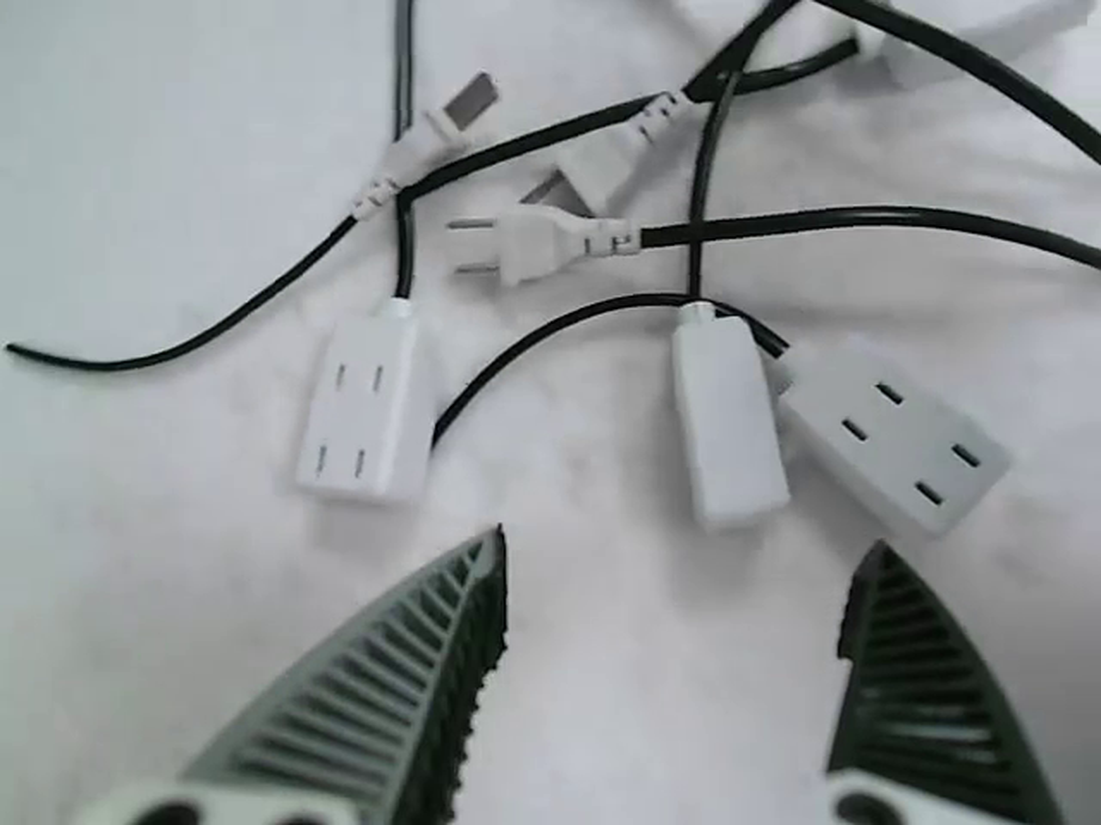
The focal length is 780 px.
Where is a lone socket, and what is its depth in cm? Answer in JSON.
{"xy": [360, 403], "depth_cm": 18.8}
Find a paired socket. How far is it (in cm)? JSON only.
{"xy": [730, 415], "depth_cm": 17.6}
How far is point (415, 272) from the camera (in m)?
0.201
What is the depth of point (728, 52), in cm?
19.1
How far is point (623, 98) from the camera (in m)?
0.195
